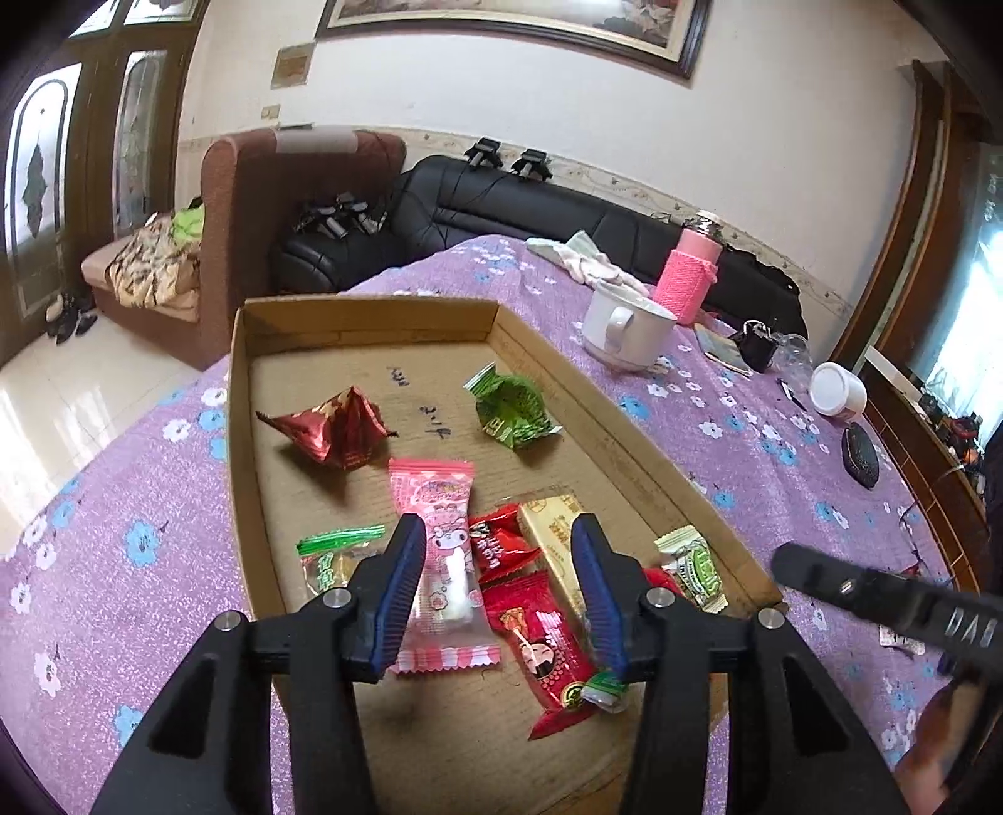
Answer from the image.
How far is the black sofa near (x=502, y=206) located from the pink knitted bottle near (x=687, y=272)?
roughly 106.8 cm

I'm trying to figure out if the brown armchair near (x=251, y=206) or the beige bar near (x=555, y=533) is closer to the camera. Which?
the beige bar

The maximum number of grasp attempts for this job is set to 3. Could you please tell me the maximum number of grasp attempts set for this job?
The maximum is 3 grasp attempts.

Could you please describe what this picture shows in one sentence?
A black gripper is held over a shallow cardboard box of wrapped sweets and snacks on a purple floral cloth, with a black sofa and a brown armchair in the room behind.

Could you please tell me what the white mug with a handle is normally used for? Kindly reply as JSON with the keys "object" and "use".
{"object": "white mug", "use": "holding drinks"}

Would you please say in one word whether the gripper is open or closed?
Open

